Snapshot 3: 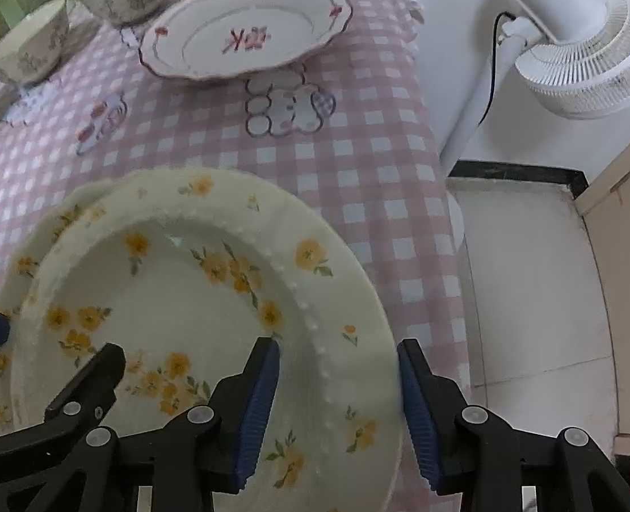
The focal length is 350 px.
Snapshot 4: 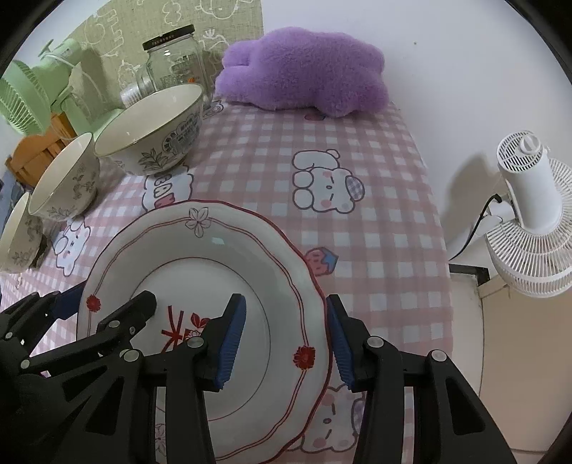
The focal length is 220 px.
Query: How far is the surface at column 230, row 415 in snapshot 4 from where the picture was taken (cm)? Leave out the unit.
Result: 9.6
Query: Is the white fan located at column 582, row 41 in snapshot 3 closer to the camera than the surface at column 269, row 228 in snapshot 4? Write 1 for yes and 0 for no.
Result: 0
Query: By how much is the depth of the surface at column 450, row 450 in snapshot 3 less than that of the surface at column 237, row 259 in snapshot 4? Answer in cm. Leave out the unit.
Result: 6.8
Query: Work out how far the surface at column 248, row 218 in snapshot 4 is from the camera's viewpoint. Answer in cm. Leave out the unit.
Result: 13.0
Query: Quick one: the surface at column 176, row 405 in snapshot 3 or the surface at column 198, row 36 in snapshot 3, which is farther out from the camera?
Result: surface at column 198, row 36 in snapshot 3
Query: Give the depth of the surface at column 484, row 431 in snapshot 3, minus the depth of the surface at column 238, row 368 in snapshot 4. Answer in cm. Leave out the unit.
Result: -4.6
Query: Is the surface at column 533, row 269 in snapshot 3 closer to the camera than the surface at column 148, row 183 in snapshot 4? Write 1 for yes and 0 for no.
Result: 0
